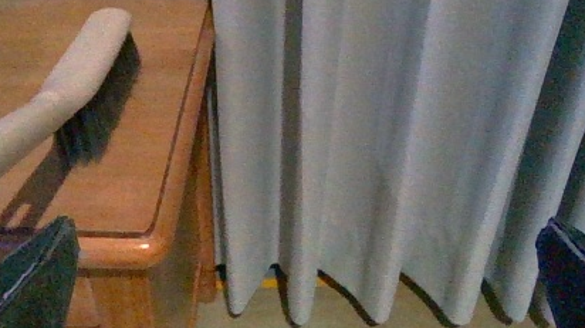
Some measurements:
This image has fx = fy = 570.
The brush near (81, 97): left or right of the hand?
left
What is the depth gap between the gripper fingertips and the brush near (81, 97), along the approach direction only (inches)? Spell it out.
ten inches
